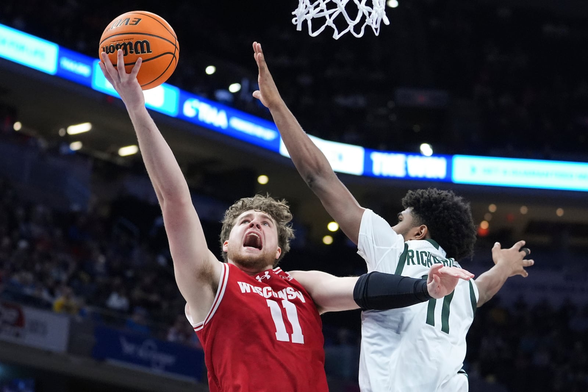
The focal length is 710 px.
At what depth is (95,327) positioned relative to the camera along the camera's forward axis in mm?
11812

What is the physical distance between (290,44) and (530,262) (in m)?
18.9

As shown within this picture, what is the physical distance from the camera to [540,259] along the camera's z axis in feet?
66.7

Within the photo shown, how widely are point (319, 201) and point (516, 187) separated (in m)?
5.54

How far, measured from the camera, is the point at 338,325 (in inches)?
737

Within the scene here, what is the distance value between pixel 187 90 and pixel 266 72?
44.1 feet

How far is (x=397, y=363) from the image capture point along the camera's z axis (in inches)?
127

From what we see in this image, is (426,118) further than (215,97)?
Yes

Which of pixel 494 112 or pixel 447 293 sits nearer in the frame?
pixel 447 293

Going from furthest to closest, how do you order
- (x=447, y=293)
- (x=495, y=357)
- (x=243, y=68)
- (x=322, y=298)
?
1. (x=243, y=68)
2. (x=495, y=357)
3. (x=322, y=298)
4. (x=447, y=293)

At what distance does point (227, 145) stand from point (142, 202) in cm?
260

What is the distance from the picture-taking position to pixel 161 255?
16828 mm

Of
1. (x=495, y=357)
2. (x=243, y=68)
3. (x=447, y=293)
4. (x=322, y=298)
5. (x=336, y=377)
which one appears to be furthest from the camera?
(x=243, y=68)

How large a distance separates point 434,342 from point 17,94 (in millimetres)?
14573

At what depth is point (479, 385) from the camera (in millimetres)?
14695

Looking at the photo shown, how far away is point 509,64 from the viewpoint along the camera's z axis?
23.3 m

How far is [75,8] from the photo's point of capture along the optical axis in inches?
676

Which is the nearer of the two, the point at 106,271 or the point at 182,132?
the point at 106,271

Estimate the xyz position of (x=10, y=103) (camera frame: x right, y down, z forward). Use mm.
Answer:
(-6525, -2143, 16422)

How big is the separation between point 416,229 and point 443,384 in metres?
0.81

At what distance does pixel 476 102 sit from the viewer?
2181 cm

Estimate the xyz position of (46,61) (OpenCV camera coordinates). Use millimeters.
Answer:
(-5123, -2780, 14727)

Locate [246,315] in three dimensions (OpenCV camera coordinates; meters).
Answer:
(-0.22, 0.56, 3.32)
